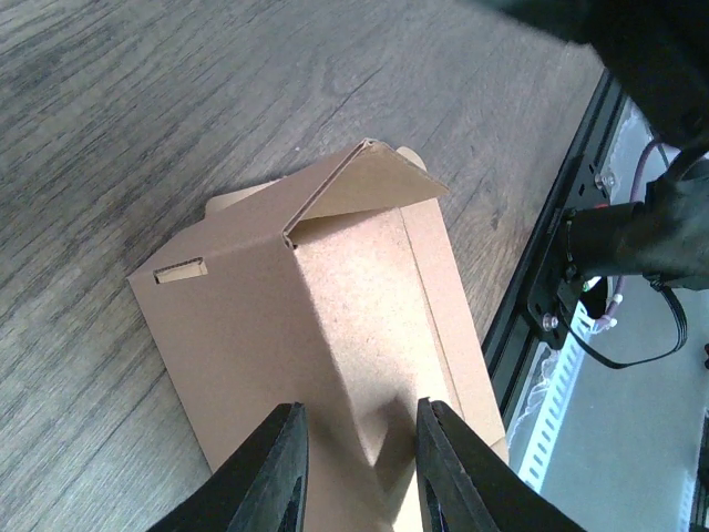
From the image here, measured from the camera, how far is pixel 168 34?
0.20 metres

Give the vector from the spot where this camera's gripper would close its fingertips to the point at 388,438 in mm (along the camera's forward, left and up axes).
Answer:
(-6, -5, 0)

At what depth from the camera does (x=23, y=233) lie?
161mm

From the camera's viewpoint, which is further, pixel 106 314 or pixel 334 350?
pixel 106 314

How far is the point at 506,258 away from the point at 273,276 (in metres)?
0.30

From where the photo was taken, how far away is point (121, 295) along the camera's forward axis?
180 millimetres

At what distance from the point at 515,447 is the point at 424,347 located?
29.5 cm

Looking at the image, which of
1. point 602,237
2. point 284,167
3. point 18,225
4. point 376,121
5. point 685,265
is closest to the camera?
point 18,225

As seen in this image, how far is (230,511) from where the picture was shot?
0.177 feet

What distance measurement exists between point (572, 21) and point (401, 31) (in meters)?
0.18

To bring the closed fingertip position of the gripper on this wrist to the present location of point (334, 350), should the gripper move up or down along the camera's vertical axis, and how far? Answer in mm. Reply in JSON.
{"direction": "up", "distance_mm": 20}

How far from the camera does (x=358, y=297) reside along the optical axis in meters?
0.09

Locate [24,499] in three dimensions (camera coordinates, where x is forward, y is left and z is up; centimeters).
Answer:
(15.6, 12.1, -8.3)

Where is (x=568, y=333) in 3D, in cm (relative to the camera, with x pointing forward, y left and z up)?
(40.5, -19.7, -5.9)

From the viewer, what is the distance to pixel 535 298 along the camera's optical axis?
0.36 metres

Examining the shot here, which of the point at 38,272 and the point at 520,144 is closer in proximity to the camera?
the point at 38,272

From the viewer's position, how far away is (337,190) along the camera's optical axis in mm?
86

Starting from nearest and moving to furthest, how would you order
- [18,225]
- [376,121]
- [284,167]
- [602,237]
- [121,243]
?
[18,225] → [121,243] → [284,167] → [376,121] → [602,237]

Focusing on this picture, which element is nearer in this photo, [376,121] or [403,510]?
[403,510]

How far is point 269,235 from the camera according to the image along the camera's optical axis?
0.08m

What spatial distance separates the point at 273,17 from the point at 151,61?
0.08 m

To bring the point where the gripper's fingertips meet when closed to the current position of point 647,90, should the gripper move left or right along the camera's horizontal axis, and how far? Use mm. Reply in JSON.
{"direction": "right", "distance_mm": 97}

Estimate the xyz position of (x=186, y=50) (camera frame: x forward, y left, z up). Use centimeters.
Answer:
(20.3, 8.1, 10.3)

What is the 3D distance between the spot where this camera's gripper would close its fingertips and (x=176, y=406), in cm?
12.8

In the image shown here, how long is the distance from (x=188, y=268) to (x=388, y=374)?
6.5 centimetres

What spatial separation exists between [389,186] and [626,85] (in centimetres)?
11.4

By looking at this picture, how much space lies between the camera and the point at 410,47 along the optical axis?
0.984ft
